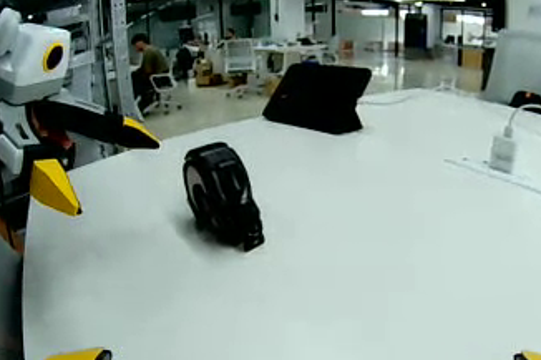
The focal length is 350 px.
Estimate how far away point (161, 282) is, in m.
0.28
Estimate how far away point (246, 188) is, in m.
0.32
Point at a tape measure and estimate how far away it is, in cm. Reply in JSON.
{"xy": [221, 193], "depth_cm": 30.9}
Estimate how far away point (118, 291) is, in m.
0.26
